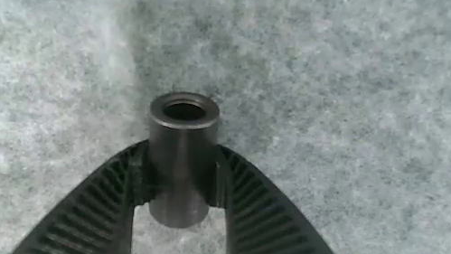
> the dark sleeve how wide
In mm, please. A rough figure will do. Number only.
18
> From the camera, how far is the dark sleeve, in mm? A rough figure will do. Number only.
106
> The length of the dark sleeve is what, in mm? A rough figure will do. Number only.
40
